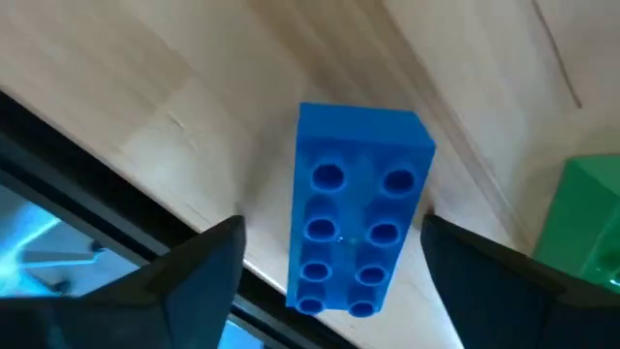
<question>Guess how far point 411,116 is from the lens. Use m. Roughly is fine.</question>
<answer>0.08 meters</answer>
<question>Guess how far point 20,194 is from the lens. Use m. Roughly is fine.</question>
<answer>0.10 meters</answer>
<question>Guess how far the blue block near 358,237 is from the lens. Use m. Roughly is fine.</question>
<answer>0.09 meters</answer>
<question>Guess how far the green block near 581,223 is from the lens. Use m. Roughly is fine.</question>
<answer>0.09 meters</answer>
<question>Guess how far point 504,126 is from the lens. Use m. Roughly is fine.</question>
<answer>0.09 meters</answer>
